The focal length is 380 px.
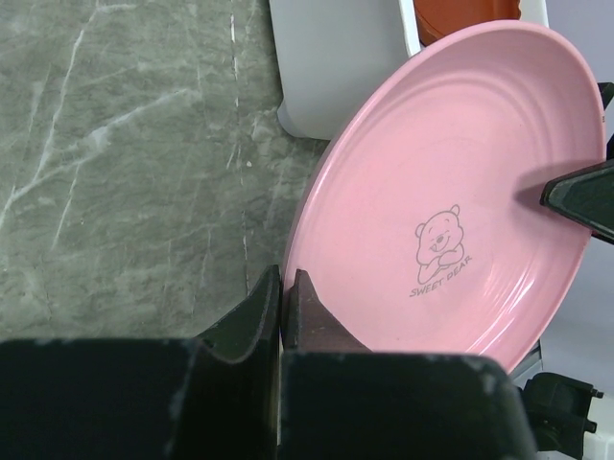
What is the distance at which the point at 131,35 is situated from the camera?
0.279m

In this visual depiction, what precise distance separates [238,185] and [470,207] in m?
0.200

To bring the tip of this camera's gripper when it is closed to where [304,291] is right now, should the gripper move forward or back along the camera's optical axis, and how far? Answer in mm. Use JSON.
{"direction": "back", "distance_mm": 36}

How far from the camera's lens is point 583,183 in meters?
0.186

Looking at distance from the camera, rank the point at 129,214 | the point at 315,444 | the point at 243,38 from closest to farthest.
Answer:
1. the point at 315,444
2. the point at 129,214
3. the point at 243,38

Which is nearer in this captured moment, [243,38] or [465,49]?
[465,49]

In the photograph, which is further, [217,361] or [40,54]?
[40,54]

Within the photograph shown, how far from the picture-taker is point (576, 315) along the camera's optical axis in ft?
2.280

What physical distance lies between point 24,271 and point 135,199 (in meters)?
0.082

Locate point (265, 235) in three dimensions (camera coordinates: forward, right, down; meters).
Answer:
(0.343, -0.037, 0.003)

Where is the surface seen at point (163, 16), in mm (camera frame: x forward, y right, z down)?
(296, -113, -172)

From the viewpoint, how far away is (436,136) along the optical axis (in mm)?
166

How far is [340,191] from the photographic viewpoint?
0.148m

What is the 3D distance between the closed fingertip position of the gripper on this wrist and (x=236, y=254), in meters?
0.182

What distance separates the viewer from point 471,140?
0.577 ft

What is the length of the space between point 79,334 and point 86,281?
35 mm

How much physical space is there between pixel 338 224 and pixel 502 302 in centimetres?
13.6

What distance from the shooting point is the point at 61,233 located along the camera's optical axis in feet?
0.792

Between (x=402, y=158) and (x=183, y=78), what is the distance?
0.221 meters

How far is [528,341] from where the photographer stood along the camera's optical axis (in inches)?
8.87

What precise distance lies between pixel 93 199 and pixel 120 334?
0.312ft

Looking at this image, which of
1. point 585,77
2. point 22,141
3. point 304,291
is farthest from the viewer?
point 22,141

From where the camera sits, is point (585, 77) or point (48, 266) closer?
point (585, 77)

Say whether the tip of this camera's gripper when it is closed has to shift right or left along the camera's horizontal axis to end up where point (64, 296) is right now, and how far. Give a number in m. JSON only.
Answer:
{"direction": "left", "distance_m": 0.150}

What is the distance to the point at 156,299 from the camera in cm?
27.7

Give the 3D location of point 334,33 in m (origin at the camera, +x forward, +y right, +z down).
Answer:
(0.274, 0.021, -0.146)

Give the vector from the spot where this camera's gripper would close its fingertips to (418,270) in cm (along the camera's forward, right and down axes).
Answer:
(4.0, 6.3, 0.2)
